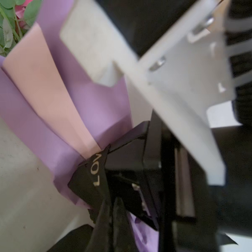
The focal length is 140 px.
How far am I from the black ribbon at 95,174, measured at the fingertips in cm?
2 centimetres.

